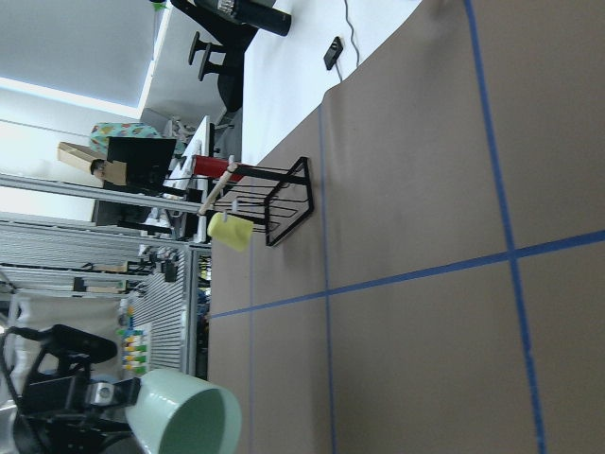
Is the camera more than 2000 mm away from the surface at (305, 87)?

nope

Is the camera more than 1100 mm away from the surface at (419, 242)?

nope

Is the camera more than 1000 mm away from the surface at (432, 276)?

nope

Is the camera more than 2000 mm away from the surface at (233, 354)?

nope

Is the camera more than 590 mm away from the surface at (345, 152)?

yep

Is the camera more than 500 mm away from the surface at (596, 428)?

nope

